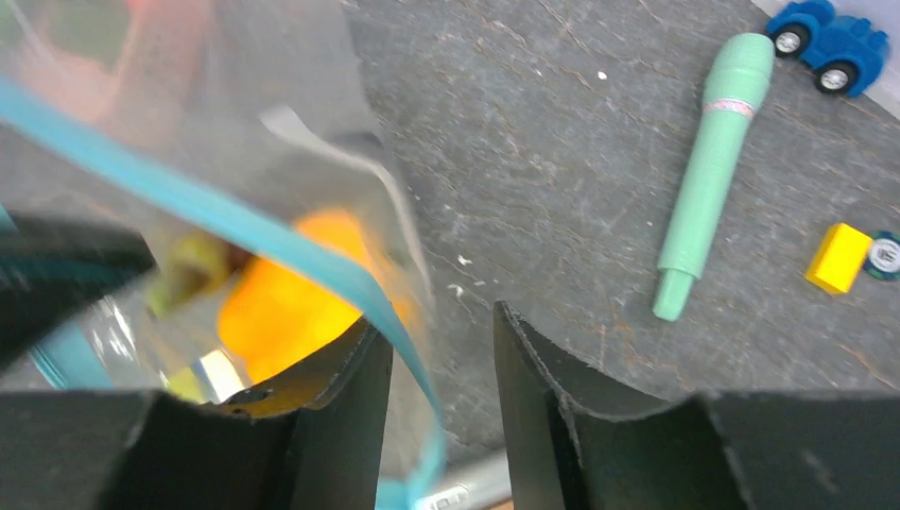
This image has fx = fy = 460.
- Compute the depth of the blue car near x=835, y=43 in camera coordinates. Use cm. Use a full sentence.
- The distance between the lens and the blue car near x=835, y=43 is 37.1 cm.
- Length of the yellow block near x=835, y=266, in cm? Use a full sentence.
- At its longest, the yellow block near x=835, y=266 measures roughly 5.4 cm.
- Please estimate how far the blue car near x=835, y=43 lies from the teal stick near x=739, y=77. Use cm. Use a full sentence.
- The teal stick near x=739, y=77 lies at a distance from the blue car near x=835, y=43 of about 10.0 cm.
